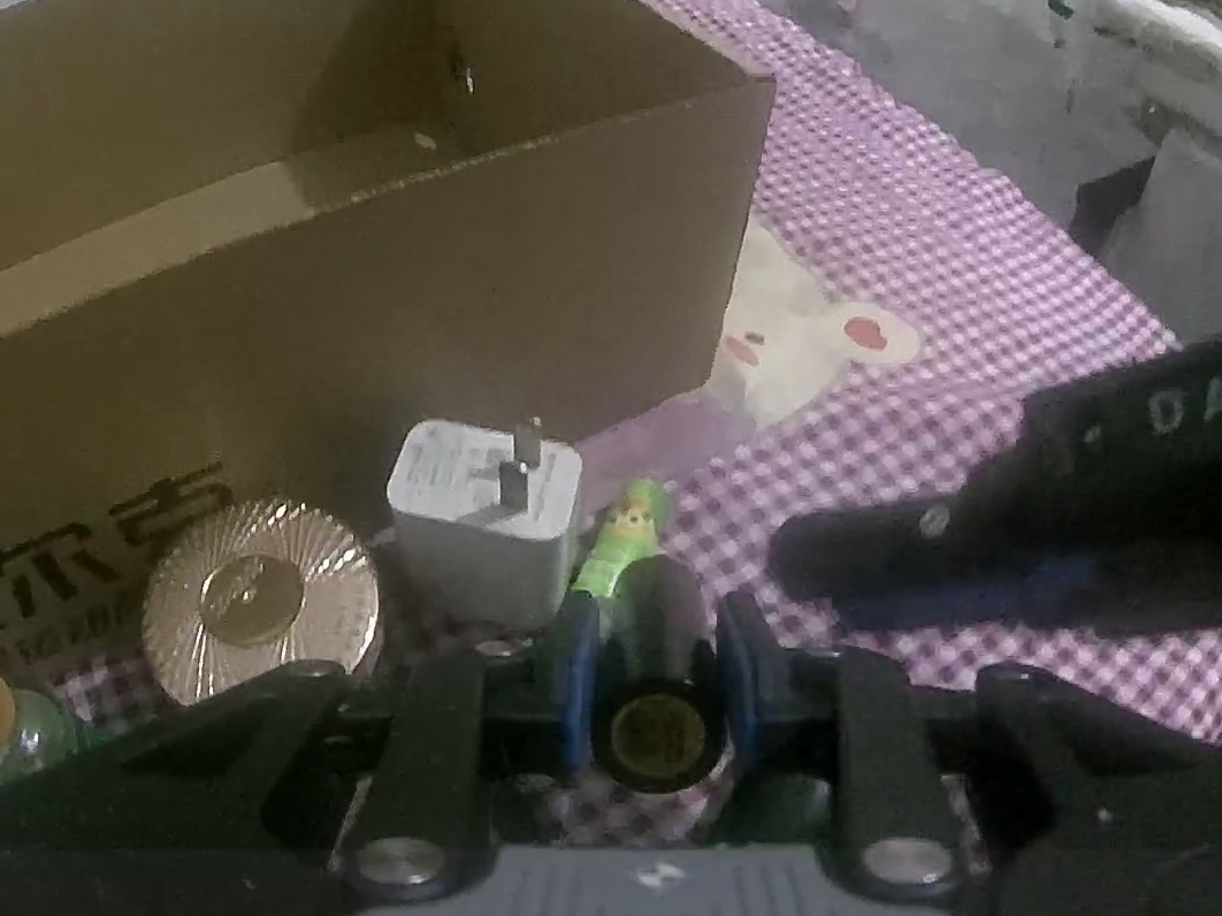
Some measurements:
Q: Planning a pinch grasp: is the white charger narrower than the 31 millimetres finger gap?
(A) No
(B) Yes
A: A
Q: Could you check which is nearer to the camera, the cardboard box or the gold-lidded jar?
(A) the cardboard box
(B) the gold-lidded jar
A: B
